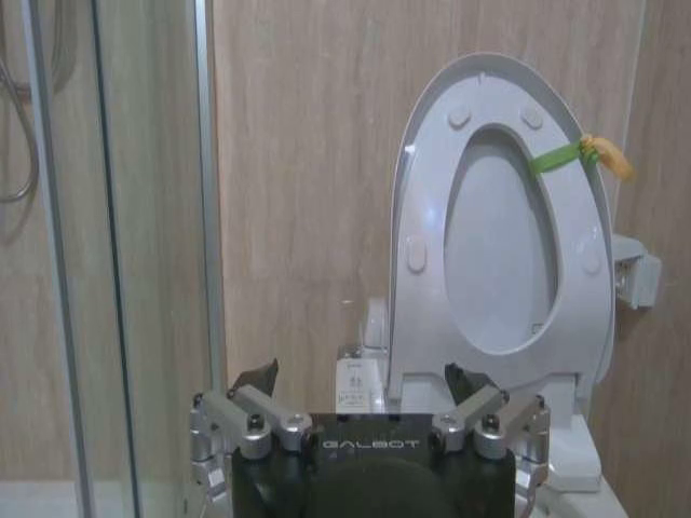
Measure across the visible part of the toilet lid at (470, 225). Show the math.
Physical size ≈ 37.2 cm
Edge pixels: (392, 225), (609, 227)
Size in pixels = √((609 - 392)² + (227 - 225)²) = 217 px
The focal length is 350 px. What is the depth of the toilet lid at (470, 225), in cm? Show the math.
Depth = focal length × physical size / size in pixels = 350 × 37.2 / 217 = 60.0 cm
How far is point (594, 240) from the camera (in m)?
0.589
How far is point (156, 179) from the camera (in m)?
0.694
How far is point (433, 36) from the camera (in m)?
0.859
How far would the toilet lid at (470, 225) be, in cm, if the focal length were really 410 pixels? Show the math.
Depth = focal length × physical size / size in pixels = 410 × 37.2 / 217 = 70.3 cm
